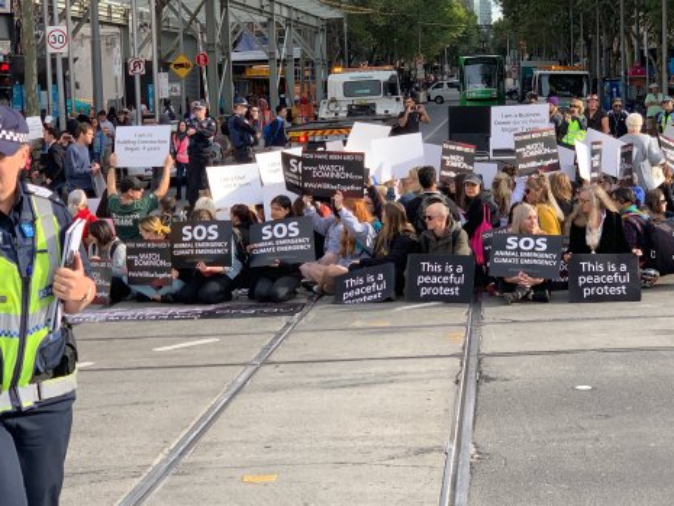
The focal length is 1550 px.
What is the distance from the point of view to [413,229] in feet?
49.8

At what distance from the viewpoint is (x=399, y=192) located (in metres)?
17.8

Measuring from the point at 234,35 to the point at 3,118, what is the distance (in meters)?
66.2

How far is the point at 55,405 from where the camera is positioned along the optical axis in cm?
485

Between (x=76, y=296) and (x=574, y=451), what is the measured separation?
3976 millimetres

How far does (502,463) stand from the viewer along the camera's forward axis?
7872 millimetres

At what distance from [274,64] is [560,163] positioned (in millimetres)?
36112

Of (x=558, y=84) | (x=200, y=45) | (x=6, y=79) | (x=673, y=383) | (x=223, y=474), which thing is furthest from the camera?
(x=558, y=84)

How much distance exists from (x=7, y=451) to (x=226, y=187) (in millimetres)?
12020

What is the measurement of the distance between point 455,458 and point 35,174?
56.4 ft

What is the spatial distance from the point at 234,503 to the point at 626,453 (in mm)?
2116

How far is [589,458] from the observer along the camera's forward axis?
7905 mm

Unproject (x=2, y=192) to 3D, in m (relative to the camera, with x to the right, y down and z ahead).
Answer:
(-1.01, -0.18, 4.68)

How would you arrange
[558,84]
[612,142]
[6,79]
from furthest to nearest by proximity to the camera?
[558,84]
[6,79]
[612,142]

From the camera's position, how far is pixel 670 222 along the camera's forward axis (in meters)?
16.0

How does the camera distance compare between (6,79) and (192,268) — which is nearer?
(192,268)

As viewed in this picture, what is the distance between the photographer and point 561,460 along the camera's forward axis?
7.88m

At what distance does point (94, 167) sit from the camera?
2192 centimetres

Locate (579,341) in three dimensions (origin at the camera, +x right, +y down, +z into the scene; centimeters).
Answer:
(183, 67, 1171)

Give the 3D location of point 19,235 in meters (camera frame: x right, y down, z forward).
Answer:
(-0.97, -0.05, 4.75)

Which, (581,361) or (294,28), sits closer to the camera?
(581,361)

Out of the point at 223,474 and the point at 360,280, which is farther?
the point at 360,280

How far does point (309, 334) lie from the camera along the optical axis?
1273 cm
